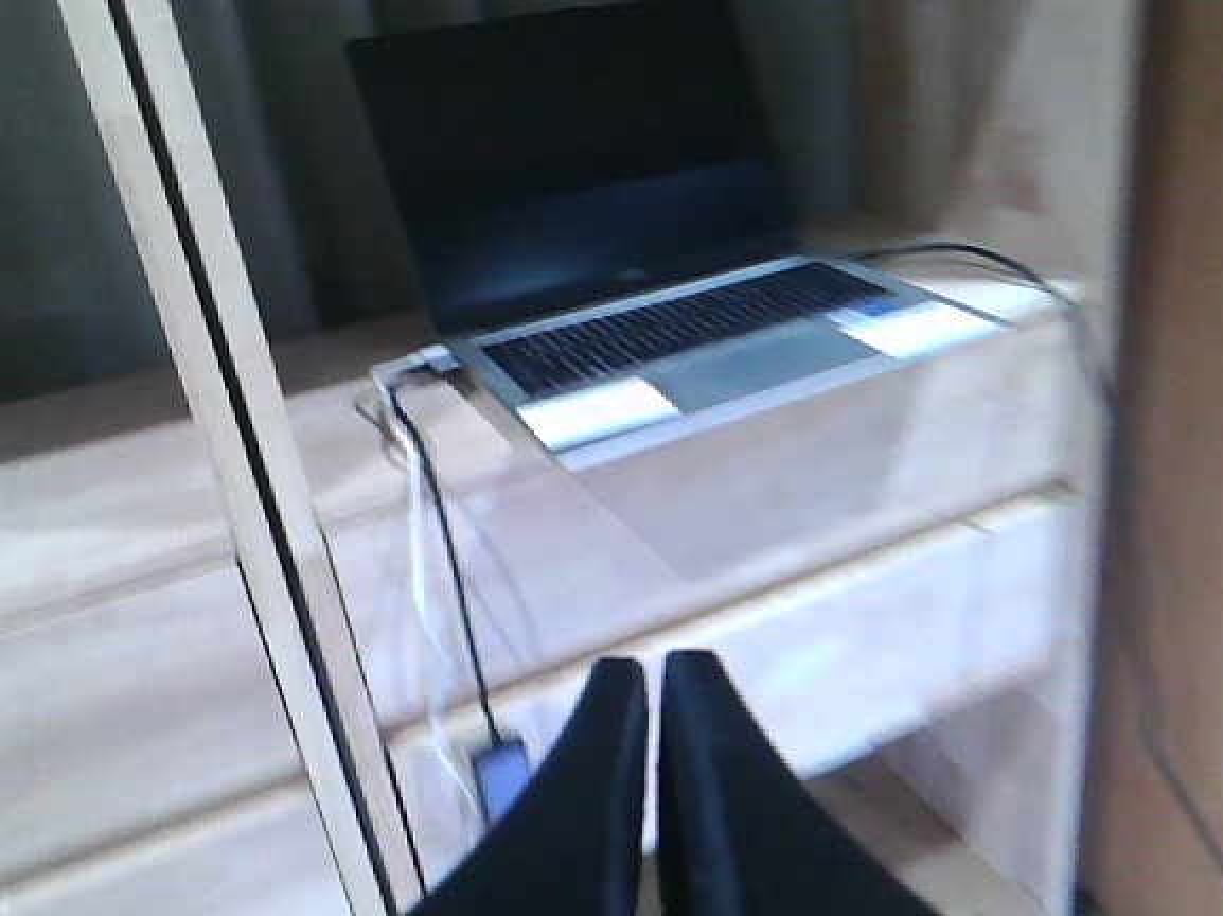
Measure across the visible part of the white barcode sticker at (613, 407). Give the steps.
Physical size: about 8.1 cm
Edges: (529, 430), (663, 395)
Size in the image = sqrt((663 - 529)^2 + (430 - 395)^2) = 138 px
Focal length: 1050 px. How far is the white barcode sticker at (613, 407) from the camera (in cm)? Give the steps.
Distance = focal length * physical size / size in the image = 1050 * 8.1 / 138 = 61.6 cm
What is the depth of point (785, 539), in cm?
71.9
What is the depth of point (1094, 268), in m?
0.758
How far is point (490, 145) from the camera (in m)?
0.749
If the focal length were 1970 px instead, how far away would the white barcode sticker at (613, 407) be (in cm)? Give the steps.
Distance = focal length * physical size / size in the image = 1970 * 8.1 / 138 = 115.6 cm
